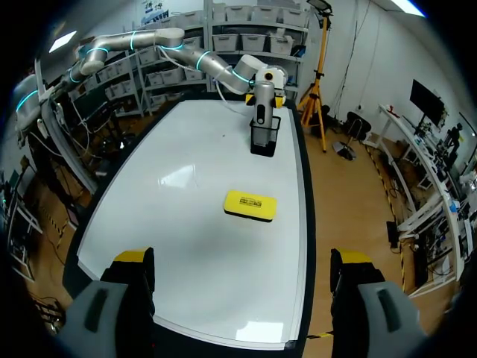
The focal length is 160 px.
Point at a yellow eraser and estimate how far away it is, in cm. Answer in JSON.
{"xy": [242, 204], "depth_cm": 33.0}
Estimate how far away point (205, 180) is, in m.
0.400
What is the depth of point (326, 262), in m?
0.957
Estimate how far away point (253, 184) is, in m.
0.396
